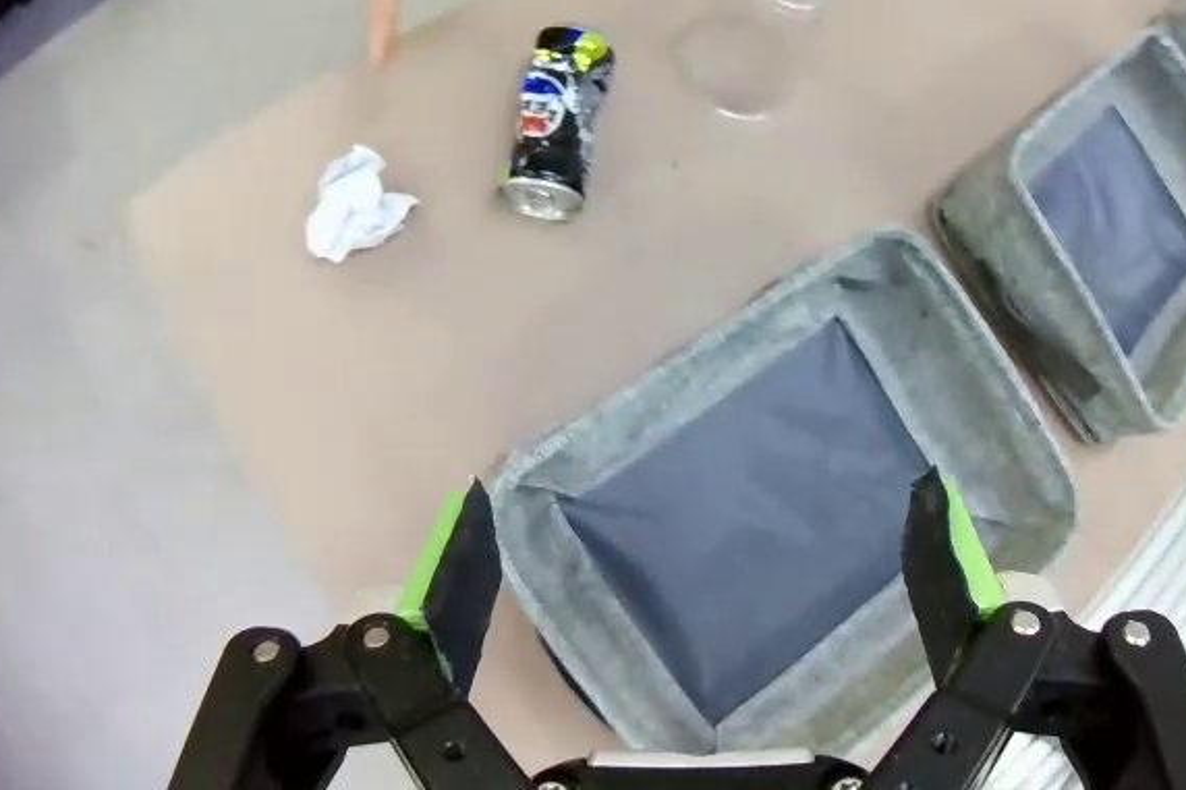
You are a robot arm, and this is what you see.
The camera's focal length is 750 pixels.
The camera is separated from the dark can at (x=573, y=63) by 427 mm.
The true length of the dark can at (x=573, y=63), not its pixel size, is 115 mm.
